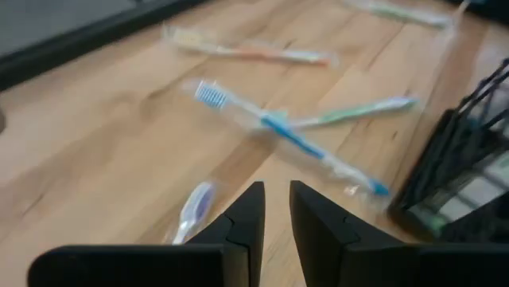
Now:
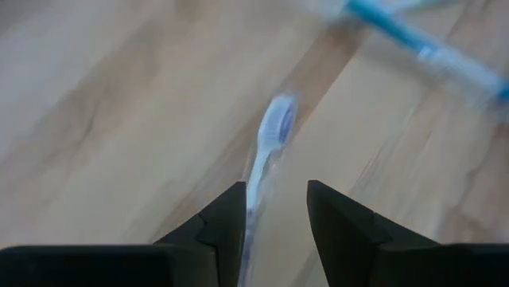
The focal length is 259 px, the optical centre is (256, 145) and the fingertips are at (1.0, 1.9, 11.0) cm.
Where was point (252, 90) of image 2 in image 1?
[182, 179]
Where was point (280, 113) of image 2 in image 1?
[199, 197]
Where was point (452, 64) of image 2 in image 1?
[341, 169]
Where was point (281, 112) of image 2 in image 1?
[200, 195]
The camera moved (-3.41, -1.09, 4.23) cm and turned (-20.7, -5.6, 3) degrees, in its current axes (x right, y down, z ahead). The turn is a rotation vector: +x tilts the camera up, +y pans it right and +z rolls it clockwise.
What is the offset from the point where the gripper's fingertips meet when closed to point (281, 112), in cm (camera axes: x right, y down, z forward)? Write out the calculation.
In image 1: (200, 195)
Lens distortion: small
Corrected for the turn = (200, 195) rotated by (20.7, 5.6, -3) degrees = (227, 102)
Disparity in x = 227 - 281 = -54 px
Pixels from centre = 227 - 256 = -29 px
Depth = (focal length * move right - pixels from centre * move ahead) / disparity = (259 * (-3.41) - (-29) * 4.23) / (-54) = (-883.19 - (-122.67)) / (-54) = -760.52 / (-54) = 14.1 cm
Right of the camera = (x - centre x) * depth / focal length = (281 - 256) * 14.1 / 259 = 1.4 cm
Down from the camera = (y - centre y) * depth / focal length = (112 - 145) * 14.1 / 259 = -1.8 cm
Offset = (right, down, depth) - fingertips = (1.4, -1.8, 14.1) - (1.0, 1.9, 11.0) = (0.4, -3.7, 3.1) cm
Between the fingers? no
